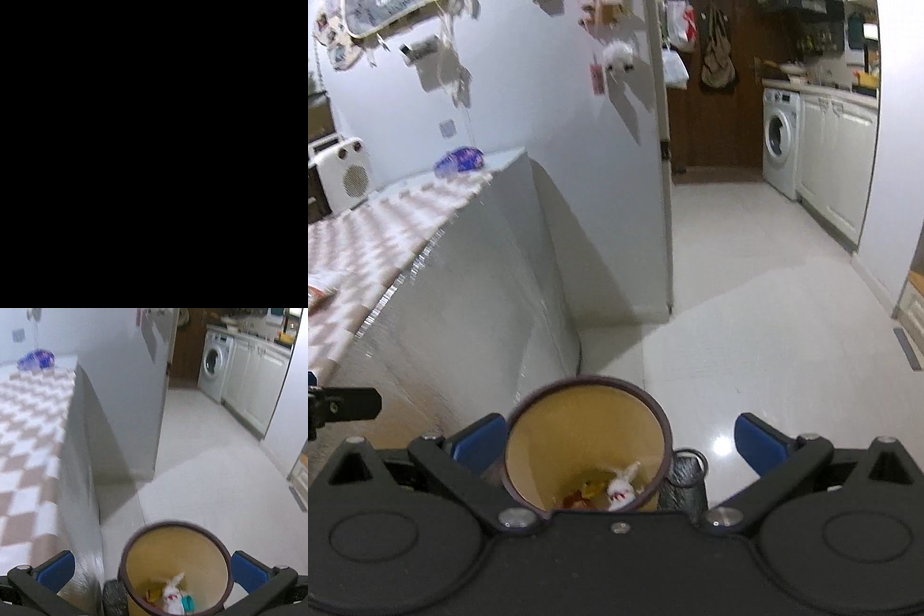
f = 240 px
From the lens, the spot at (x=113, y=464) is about 1.3m away.
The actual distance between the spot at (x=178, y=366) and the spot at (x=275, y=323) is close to 1.4m.
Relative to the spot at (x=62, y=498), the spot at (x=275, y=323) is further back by 1.8m.
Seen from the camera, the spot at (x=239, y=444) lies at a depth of 1.9m.
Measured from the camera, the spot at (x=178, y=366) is 3.1m away.
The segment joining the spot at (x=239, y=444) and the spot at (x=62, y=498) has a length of 1.9m.
